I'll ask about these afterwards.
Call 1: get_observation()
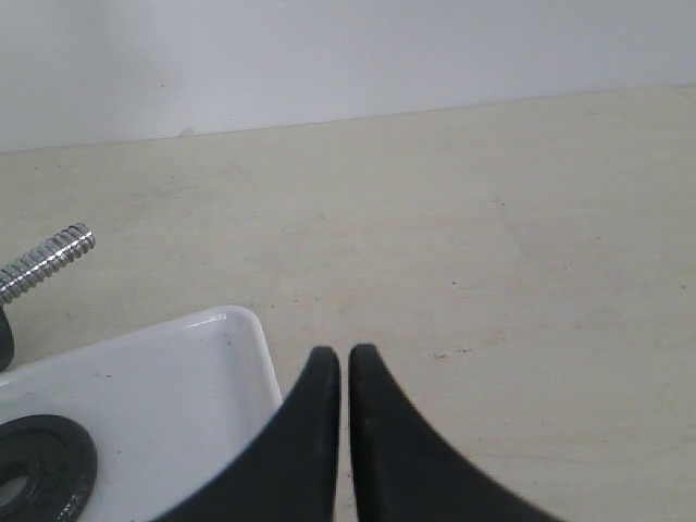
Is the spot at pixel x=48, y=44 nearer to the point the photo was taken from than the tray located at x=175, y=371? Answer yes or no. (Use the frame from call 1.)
no
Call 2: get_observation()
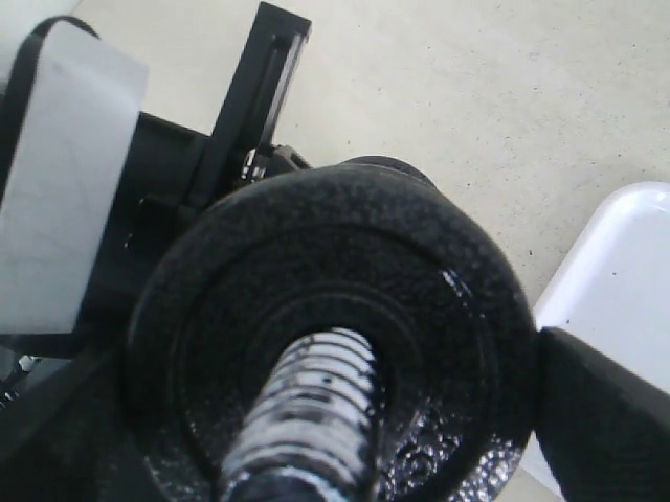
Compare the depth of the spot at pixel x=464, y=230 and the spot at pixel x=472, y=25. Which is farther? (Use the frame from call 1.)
The more distant is the spot at pixel x=472, y=25.
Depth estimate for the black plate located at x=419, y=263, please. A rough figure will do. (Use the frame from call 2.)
Somewhere near 9cm.
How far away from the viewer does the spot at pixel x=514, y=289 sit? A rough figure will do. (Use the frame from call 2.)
About 9cm from the camera.
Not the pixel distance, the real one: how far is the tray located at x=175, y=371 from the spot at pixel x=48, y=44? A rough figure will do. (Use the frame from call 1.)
Best guess: 46cm.
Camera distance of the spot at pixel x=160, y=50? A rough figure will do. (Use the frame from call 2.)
Around 60cm.
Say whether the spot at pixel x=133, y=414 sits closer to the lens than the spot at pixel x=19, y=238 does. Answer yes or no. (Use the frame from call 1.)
yes
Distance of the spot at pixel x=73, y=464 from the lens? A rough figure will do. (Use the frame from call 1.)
Somewhere near 30cm.
